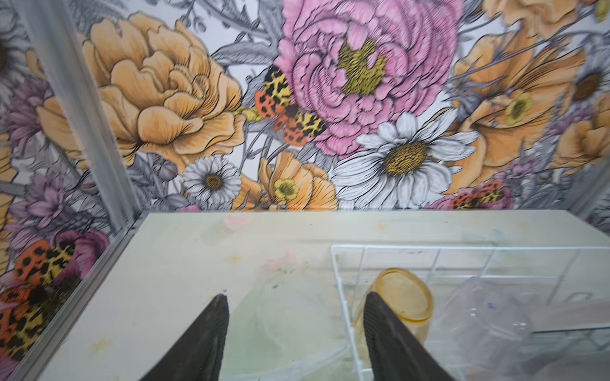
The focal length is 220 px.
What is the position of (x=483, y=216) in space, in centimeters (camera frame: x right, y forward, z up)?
(45.9, 58.2, -6.2)

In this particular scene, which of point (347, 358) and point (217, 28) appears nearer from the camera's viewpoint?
point (347, 358)

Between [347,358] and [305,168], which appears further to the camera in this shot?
[305,168]

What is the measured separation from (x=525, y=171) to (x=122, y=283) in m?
0.924

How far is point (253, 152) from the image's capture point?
18.25 inches

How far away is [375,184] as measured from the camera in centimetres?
55.0

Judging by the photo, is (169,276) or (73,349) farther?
(169,276)

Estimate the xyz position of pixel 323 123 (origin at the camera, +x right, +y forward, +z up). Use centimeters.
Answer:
(3.7, 44.9, 13.1)

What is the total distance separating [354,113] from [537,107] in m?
0.417

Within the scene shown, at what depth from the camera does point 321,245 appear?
44.9cm

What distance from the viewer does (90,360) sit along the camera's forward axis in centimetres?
26.6

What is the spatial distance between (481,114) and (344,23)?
359mm

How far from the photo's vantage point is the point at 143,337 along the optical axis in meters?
0.291

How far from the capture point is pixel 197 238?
431 mm

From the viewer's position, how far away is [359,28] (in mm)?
371

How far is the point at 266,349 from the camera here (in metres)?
0.296

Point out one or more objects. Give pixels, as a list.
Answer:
- dish rack (432, 250)

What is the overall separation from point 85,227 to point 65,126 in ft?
0.552
